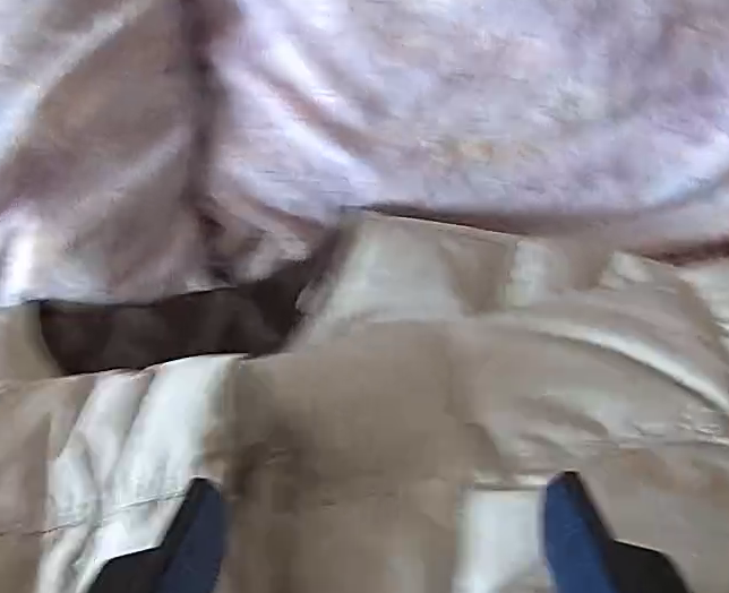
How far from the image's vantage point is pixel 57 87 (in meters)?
0.35

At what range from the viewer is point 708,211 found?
0.33 meters

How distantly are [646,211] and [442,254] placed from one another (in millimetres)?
121

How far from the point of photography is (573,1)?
0.30 metres

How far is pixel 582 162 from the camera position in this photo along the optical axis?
33.9 centimetres

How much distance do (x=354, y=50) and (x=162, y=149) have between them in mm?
124

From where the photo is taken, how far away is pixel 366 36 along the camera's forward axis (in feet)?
1.09

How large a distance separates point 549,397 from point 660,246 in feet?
0.54

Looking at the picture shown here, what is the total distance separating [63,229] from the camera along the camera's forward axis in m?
0.36

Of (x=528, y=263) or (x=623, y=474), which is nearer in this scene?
(x=623, y=474)

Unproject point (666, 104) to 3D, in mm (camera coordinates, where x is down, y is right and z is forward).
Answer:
(-98, 151, 321)

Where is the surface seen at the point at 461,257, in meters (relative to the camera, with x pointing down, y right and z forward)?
(-0.016, 0.040, 0.291)

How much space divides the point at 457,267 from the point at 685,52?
16.5 centimetres

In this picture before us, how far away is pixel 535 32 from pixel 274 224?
0.552 ft

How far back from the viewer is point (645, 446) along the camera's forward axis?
188mm

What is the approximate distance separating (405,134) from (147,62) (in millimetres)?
157

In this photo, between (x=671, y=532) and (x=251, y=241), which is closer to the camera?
(x=671, y=532)

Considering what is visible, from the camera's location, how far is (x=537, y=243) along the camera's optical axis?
0.988 feet

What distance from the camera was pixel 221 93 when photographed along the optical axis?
37.2 centimetres

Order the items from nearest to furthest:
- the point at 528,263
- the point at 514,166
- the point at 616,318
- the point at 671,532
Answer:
1. the point at 671,532
2. the point at 616,318
3. the point at 528,263
4. the point at 514,166

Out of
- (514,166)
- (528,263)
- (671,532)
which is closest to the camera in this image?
(671,532)

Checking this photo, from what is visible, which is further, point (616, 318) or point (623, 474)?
point (616, 318)

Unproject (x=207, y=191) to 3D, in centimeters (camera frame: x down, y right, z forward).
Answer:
(-5.9, -8.8, 38.4)
